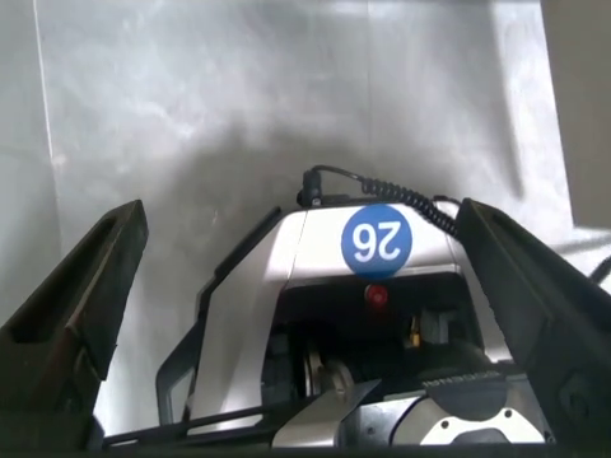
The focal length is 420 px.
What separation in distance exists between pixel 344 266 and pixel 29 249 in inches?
16.80

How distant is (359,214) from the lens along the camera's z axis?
0.511 meters

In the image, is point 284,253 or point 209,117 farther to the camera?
point 209,117

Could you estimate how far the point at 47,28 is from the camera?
0.604m

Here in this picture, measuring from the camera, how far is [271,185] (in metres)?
0.729

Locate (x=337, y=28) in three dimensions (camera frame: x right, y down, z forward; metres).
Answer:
(0.054, -0.345, 0.720)

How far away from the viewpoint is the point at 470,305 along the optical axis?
0.566m

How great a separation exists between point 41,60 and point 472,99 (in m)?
0.752

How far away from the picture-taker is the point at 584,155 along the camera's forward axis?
28.39 inches

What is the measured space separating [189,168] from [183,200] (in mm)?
55

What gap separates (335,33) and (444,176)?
33.5 cm

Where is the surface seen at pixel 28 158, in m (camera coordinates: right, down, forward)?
(-0.389, -0.100, 0.551)

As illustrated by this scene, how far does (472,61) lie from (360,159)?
28.2 cm

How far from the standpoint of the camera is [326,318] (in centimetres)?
52.2

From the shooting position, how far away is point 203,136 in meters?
0.688

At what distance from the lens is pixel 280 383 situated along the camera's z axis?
0.512 m

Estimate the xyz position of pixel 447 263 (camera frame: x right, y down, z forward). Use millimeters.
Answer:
(185, 46, 558)

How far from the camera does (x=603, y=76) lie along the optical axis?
64.9 cm

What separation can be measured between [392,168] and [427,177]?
0.244 feet

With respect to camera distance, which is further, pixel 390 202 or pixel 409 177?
pixel 409 177
